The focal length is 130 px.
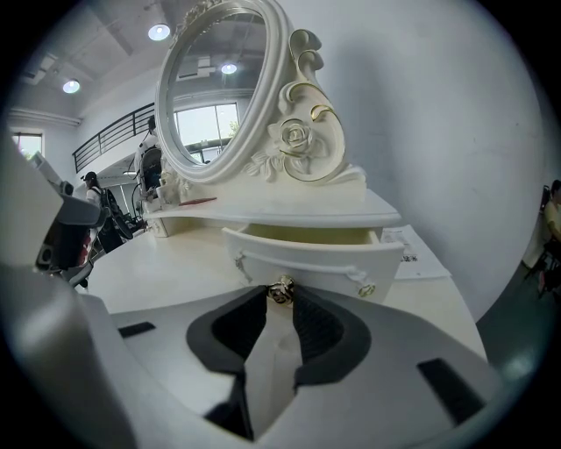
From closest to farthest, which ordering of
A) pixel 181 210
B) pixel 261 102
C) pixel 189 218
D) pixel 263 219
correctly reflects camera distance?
pixel 263 219
pixel 261 102
pixel 181 210
pixel 189 218

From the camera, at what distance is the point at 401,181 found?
0.301m

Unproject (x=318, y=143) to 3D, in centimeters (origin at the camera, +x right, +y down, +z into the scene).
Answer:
(6.3, -13.2, 19.8)

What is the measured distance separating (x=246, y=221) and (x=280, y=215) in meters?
0.045

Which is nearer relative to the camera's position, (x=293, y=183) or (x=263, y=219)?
(x=263, y=219)

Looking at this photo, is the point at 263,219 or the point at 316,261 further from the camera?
the point at 263,219

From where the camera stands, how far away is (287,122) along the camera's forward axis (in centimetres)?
19.4

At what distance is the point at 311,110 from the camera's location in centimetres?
18.1

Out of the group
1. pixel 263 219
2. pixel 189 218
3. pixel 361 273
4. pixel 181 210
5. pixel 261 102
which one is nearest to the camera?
pixel 361 273

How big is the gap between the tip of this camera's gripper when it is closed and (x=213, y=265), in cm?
16.2

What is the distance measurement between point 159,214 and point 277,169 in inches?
14.21

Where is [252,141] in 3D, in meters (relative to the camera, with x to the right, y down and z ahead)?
(-0.056, -0.160, 0.235)

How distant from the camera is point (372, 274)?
9.0 cm

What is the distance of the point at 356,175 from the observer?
0.197m

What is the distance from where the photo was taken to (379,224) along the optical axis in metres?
0.101

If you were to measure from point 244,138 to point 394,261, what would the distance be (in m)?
0.298

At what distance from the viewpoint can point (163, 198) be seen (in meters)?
0.324

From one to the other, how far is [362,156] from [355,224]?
1.397ft

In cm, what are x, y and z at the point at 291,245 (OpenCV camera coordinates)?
(0.8, 1.9, 10.6)

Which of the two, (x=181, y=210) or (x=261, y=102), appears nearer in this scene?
(x=261, y=102)

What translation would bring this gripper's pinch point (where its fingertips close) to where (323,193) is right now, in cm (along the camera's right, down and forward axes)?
(7.7, -10.2, 10.7)

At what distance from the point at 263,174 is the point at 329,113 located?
16.5cm

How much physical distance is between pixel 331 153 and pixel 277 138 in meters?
0.104

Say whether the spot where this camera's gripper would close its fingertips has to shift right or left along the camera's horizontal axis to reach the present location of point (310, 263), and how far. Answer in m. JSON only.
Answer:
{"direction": "right", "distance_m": 0.031}

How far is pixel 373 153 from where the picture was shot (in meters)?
0.352

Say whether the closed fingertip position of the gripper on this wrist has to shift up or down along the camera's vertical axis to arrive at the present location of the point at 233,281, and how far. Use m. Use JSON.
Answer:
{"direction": "down", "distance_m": 0.032}

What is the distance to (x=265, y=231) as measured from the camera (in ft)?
0.515
